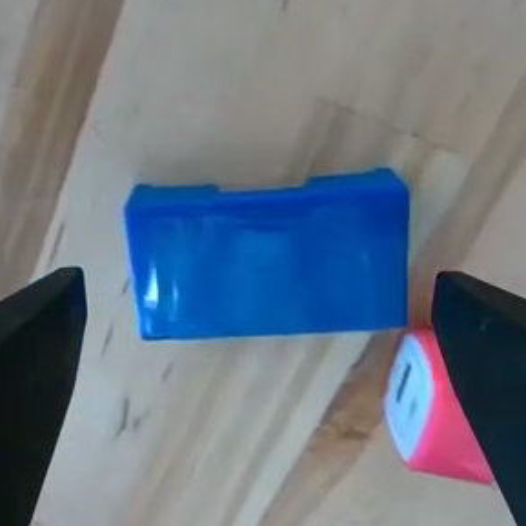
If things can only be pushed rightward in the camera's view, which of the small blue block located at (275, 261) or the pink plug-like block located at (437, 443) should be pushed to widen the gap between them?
the pink plug-like block
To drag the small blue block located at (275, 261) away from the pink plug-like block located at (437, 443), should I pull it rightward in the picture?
no
